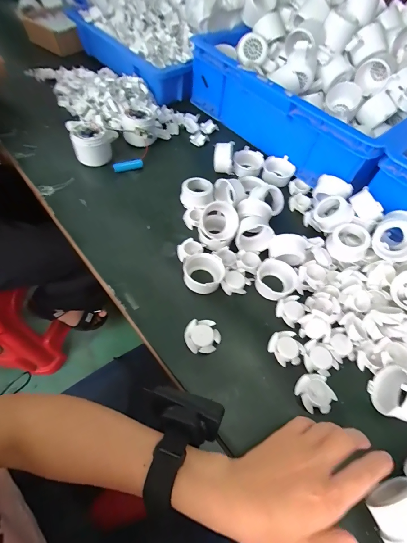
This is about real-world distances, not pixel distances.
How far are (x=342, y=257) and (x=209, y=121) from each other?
1.288 feet

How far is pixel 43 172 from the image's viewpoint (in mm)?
468

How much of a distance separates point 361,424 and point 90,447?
0.283 metres

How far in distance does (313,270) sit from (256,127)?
0.440 meters

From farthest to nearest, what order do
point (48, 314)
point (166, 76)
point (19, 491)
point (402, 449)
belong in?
point (48, 314) → point (166, 76) → point (19, 491) → point (402, 449)

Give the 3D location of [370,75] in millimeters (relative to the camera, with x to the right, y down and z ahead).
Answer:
(329, -384, 544)

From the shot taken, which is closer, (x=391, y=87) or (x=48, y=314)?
(x=391, y=87)

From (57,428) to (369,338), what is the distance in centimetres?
35.4

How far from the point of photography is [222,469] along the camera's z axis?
0.234 metres

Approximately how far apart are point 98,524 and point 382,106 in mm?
810

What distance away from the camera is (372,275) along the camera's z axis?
37.9 centimetres

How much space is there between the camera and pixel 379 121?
1.715 ft

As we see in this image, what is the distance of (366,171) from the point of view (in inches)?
18.39

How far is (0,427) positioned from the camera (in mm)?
230

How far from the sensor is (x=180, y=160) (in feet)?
1.872

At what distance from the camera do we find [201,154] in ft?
1.870

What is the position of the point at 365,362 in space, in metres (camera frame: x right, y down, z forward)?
(0.197, 0.110, 0.337)

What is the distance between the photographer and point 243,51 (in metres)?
0.529

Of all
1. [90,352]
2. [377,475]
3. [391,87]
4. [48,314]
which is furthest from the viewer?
[90,352]

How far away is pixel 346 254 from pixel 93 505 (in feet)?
1.617

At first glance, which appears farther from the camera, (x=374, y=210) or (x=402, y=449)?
(x=374, y=210)

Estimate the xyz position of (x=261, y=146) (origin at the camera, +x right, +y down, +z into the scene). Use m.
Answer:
(0.149, -0.320, 0.706)
